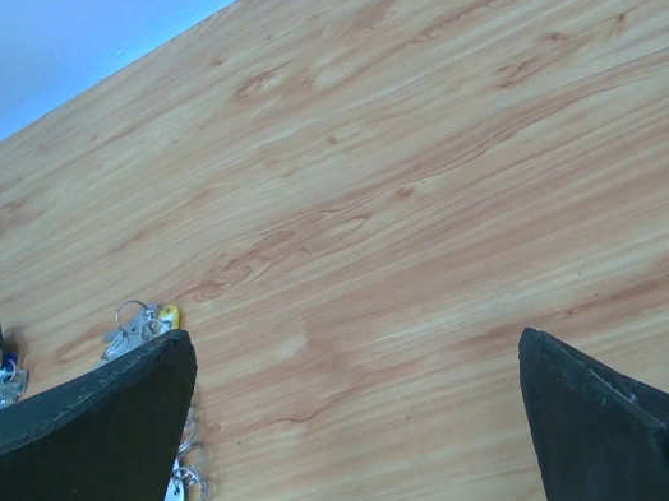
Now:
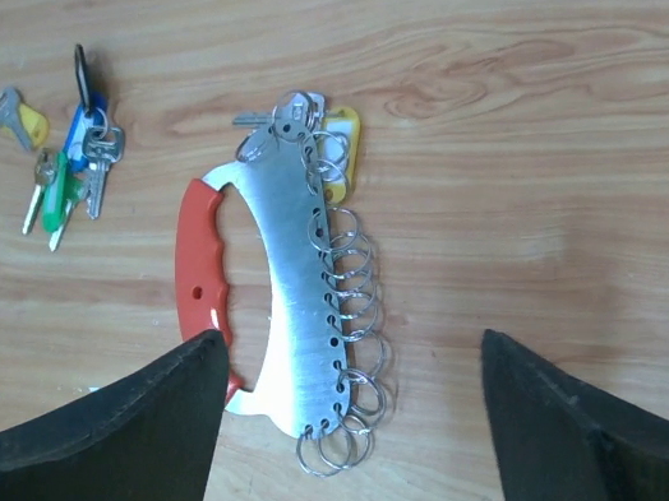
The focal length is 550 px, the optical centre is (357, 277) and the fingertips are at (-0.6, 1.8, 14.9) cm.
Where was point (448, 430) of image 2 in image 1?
[257, 493]
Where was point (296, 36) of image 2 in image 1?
[140, 276]
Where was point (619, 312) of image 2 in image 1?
[345, 367]
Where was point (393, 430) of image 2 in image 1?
out of view
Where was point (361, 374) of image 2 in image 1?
[193, 475]
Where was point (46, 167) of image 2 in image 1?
out of view
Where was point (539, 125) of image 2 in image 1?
[280, 277]
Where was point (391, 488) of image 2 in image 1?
out of view
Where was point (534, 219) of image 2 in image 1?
[287, 331]
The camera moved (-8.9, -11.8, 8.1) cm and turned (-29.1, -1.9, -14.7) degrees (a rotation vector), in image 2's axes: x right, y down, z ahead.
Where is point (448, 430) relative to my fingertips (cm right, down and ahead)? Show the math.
Match in image 1: (257, 493)
Lens distortion: small
Without the rotation = (257, 493) rotated by (29.1, 1.9, 14.7) degrees = (267, 178)
Parallax in y = 178 - 430 = -252 px
Pixels from centre = 178 - 277 = -99 px
Depth = (focal length * move down - pixels from centre * move ahead) / parallax = (550 * (-11.8) - (-99) * 8.1) / (-252) = (-6490 - (-801.9)) / (-252) = -5688.1 / (-252) = 22.6 cm
Right of the camera = (x - centre x) * depth / focal length = (448 - 357) * 22.6 / 550 = 3.7 cm
Down from the camera = (y - centre y) * depth / focal length = (430 - 277) * 22.6 / 550 = 6.3 cm
From the fingertips = (right, down, depth) - fingertips = (3.7, 6.3, 22.6) - (-0.6, 1.8, 14.9) = (4.3, 4.5, 7.7) cm
Would the fingertips close on that exact spot? no
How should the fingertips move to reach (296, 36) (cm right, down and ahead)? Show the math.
Match in image 1: (140, 276)
Lens distortion: small
Without the rotation = (140, 276) rotated by (29.1, 1.9, 14.7) degrees = (174, -92)
Parallax in y = -92 - 36 = -128 px
Pixels from centre = -92 - 277 = -369 px
Depth = (focal length * move down - pixels from centre * move ahead) / parallax = (550 * (-11.8) - (-369) * 8.1) / (-128) = (-6490 - (-2988.9)) / (-128) = -3501.1 / (-128) = 27.4 cm
Right of the camera = (x - centre x) * depth / focal length = (296 - 357) * 27.4 / 550 = -3.0 cm
Down from the camera = (y - centre y) * depth / focal length = (36 - 277) * 27.4 / 550 = -12.0 cm
From the fingertips = (right, down, depth) - fingertips = (-3.0, -12.0, 27.4) - (-0.6, 1.8, 14.9) = (-2.4, -13.8, 12.5) cm
Would the fingertips close on that exact spot? no
